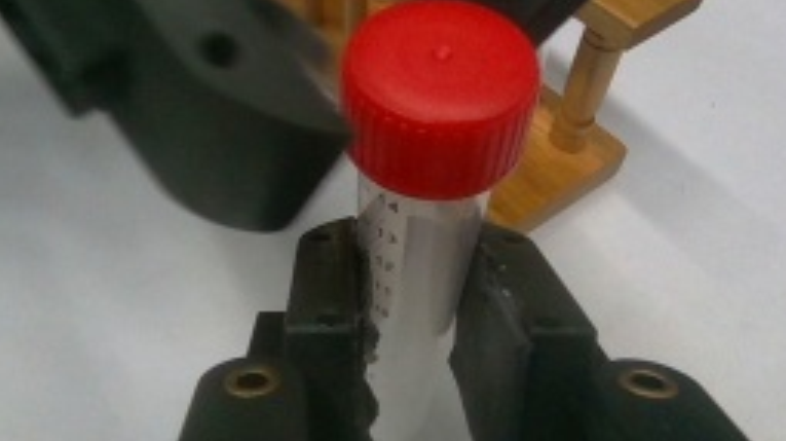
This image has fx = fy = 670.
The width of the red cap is 0.016 m.
